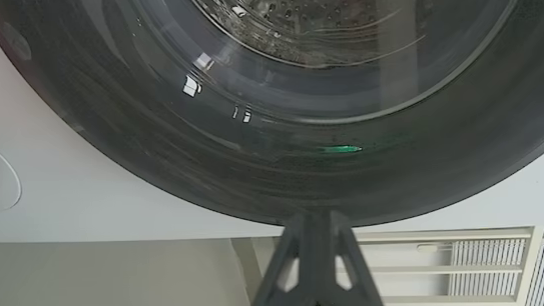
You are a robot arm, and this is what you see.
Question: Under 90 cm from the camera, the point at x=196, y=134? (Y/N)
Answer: Y

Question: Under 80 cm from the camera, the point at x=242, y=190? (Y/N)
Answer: Y

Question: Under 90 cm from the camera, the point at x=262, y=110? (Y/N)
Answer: Y

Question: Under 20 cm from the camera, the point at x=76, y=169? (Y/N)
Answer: N

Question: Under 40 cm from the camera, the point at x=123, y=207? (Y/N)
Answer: N

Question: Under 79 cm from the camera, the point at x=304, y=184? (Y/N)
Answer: Y

